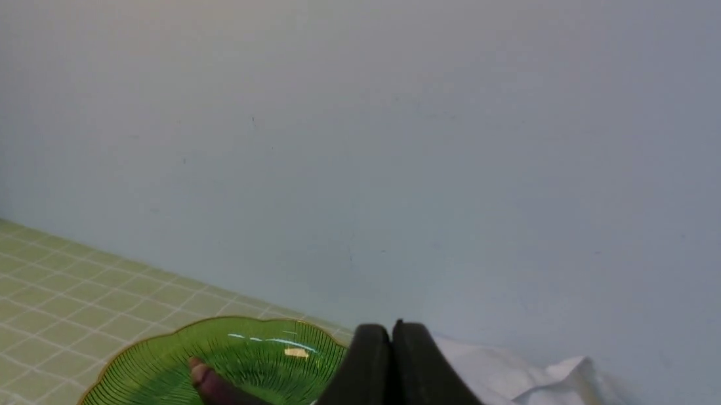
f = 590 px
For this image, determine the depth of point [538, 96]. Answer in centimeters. 51.5 centimeters
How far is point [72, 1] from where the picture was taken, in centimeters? 65.6 centimeters
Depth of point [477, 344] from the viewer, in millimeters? 604 millimeters
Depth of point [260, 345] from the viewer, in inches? 22.3 inches
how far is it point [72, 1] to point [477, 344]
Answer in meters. 0.570 meters
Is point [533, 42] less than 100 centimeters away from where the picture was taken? yes
